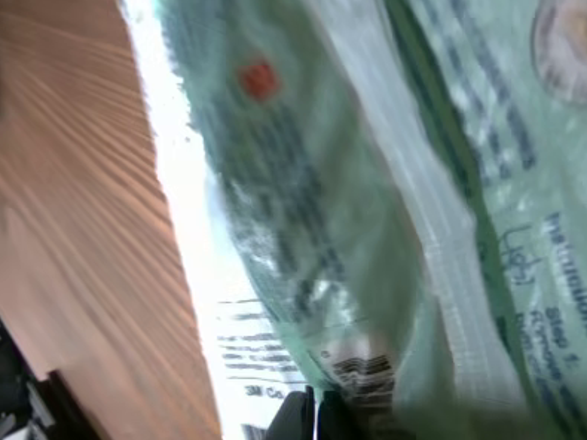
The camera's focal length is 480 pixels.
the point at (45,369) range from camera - 41 cm
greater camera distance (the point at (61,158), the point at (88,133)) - the point at (61,158)
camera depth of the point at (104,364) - 28 cm
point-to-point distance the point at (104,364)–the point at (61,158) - 12 cm
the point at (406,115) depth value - 9 cm
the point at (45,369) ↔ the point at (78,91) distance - 29 cm
